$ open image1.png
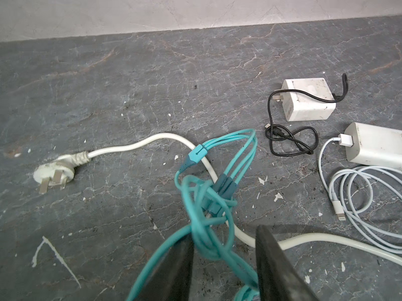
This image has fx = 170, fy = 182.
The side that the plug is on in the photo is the left.
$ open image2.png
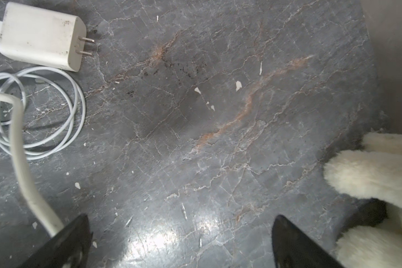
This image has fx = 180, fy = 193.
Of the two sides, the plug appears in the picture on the left.
